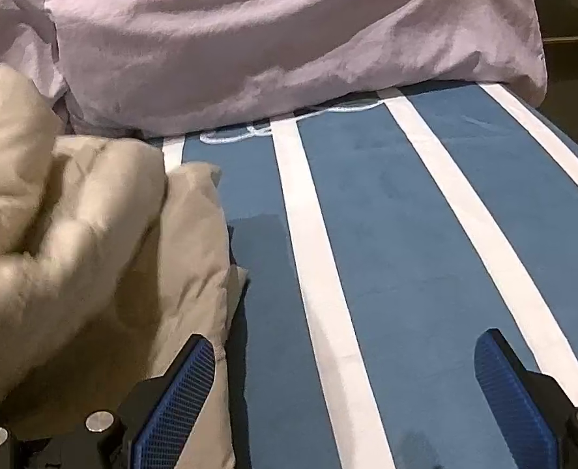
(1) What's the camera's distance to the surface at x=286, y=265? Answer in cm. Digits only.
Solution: 30
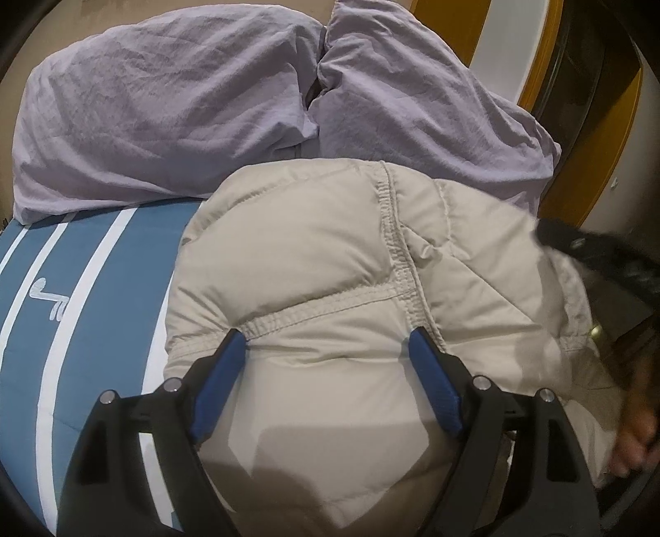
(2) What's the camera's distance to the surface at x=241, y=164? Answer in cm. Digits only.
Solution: 32
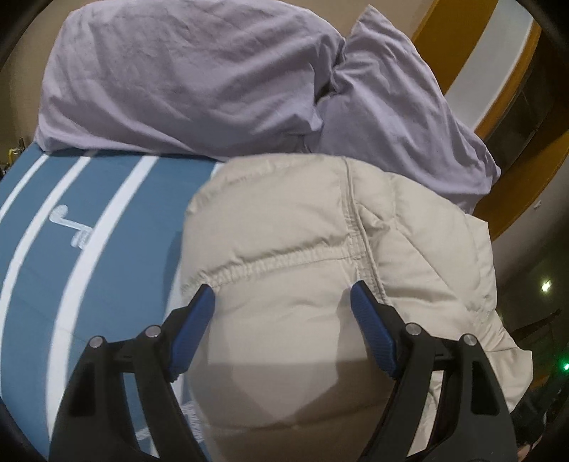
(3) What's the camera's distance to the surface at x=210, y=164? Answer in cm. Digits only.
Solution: 35
